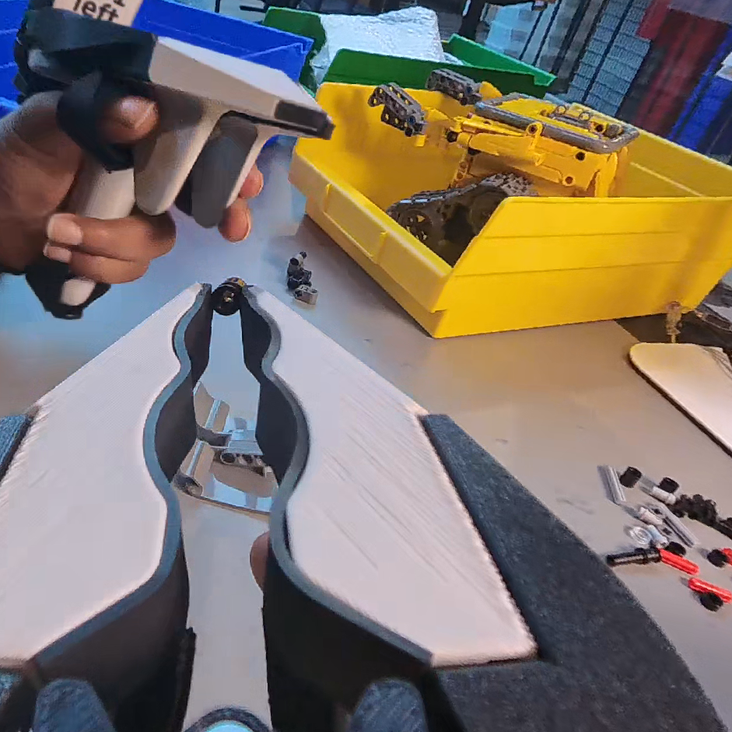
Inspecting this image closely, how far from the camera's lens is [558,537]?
0.08 meters

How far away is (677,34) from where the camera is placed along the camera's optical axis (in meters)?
4.89

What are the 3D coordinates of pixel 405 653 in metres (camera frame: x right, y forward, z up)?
(0.003, 0.067, -0.029)

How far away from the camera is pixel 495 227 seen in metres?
0.36

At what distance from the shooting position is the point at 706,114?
15.788ft

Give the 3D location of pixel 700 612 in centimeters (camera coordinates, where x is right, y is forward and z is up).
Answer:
(13.1, 29.9, -10.1)

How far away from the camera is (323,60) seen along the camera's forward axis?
730 mm

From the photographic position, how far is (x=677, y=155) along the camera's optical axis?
56.7cm

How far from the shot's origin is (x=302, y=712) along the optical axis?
201 mm

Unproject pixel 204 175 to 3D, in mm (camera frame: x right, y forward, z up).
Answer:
(-67, 243, 78)

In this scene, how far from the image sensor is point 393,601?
0.234 ft

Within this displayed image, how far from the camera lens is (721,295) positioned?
61.4 centimetres
